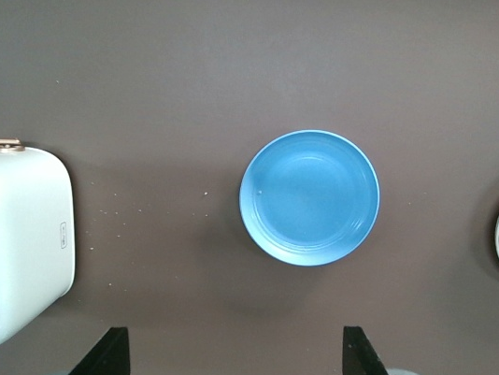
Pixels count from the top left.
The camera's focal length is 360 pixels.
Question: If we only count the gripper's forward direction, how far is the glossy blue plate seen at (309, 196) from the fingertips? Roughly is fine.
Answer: roughly 37 cm

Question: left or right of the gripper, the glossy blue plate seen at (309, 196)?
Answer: right

